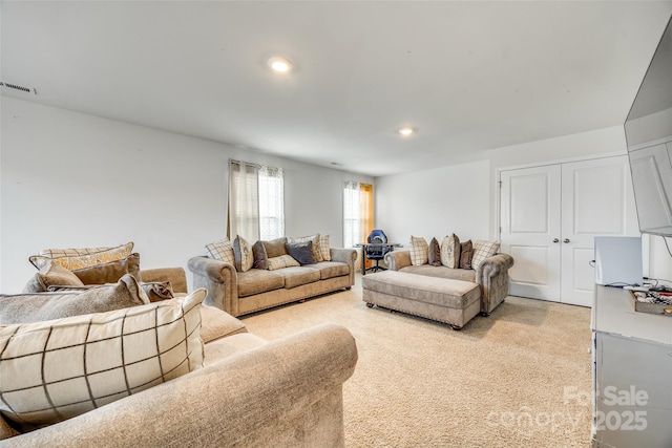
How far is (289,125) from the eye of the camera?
10.0 ft

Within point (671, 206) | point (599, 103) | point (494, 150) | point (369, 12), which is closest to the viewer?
point (671, 206)

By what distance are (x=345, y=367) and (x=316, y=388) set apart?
143mm

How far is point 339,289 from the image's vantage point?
4137 millimetres

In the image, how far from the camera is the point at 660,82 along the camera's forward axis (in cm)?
108

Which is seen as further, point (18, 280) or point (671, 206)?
point (18, 280)

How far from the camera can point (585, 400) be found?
1.59m

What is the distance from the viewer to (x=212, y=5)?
141 cm

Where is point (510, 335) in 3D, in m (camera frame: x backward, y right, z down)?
(-2.47, 1.65, 1.05)

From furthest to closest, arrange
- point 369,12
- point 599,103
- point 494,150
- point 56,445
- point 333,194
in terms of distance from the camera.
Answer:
point 333,194 > point 494,150 > point 599,103 > point 369,12 > point 56,445

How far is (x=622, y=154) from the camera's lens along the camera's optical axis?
307 cm

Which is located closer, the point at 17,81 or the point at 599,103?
the point at 17,81

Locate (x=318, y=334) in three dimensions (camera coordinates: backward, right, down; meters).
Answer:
(-0.92, -0.06, 0.39)

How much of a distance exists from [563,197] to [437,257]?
178cm

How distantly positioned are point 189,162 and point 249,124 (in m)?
1.10

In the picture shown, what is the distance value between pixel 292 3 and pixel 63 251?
2.24 metres

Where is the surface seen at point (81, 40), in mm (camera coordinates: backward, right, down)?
(-1676, -1628, -1175)

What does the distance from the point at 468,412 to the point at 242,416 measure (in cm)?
144

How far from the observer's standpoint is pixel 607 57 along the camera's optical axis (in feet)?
6.04

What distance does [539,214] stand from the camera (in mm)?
3637

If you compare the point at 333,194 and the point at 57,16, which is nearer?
the point at 57,16

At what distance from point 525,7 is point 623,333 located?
165 cm

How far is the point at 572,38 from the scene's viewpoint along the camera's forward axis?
5.44 feet
